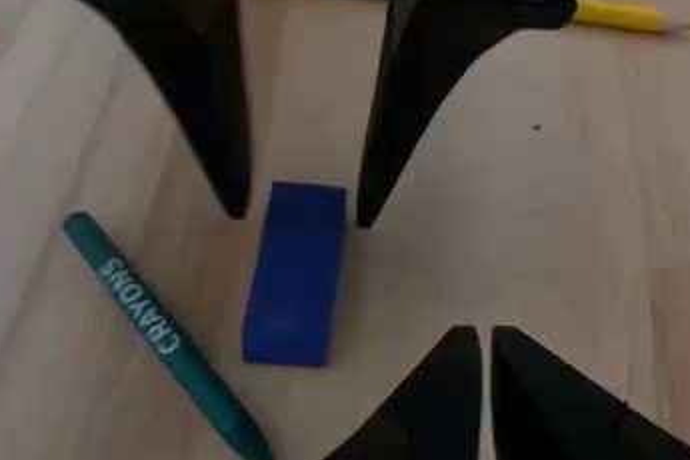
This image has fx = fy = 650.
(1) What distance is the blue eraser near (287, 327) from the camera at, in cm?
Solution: 15.6 centimetres.
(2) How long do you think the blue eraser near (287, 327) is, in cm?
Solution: 4.9 centimetres.
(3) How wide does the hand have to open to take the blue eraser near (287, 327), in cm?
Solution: 2.1 centimetres.
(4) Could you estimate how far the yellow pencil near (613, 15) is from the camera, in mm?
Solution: 221 millimetres.
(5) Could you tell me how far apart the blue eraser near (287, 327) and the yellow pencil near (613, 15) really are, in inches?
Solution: 6.0 inches.
